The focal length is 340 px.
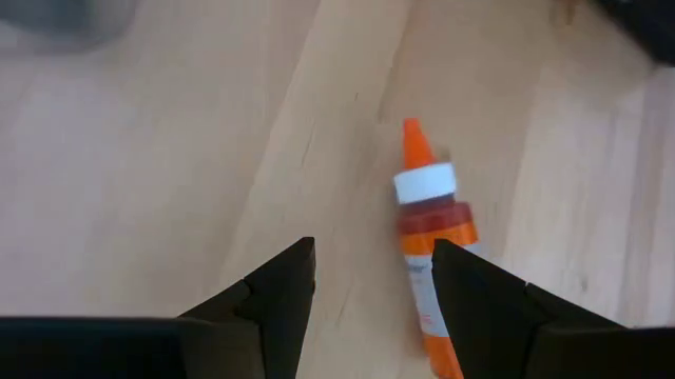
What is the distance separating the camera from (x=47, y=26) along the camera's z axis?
138 millimetres

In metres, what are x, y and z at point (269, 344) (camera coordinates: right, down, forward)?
(-0.013, 0.028, 0.062)

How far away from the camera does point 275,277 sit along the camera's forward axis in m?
0.07

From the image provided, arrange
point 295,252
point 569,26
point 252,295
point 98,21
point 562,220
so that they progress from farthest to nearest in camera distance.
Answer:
point 569,26 → point 562,220 → point 98,21 → point 295,252 → point 252,295

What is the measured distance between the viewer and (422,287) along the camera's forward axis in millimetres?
152

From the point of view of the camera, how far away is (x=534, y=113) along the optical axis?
0.701 ft

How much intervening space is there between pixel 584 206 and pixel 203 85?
23.6cm

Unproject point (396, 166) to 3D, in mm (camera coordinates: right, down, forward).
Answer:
(29, -14, 179)

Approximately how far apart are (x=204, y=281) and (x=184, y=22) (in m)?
0.12

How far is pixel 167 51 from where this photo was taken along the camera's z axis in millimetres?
151

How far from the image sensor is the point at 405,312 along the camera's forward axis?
0.17 metres

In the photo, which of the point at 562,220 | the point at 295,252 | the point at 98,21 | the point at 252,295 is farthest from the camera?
the point at 562,220

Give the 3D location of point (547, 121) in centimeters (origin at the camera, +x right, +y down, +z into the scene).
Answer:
(13.2, -4.6, 21.6)

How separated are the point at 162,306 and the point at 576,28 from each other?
0.30 metres

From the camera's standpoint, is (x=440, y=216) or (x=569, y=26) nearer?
(x=440, y=216)

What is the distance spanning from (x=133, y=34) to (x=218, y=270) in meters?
0.11

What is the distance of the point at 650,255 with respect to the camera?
23.1 centimetres

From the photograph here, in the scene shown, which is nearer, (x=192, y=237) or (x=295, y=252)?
(x=295, y=252)

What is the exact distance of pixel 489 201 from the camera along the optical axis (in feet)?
0.64

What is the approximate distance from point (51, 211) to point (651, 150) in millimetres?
358

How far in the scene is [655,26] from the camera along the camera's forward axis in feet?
0.75

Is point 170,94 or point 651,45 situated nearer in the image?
point 170,94

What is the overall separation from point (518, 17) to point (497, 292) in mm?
218
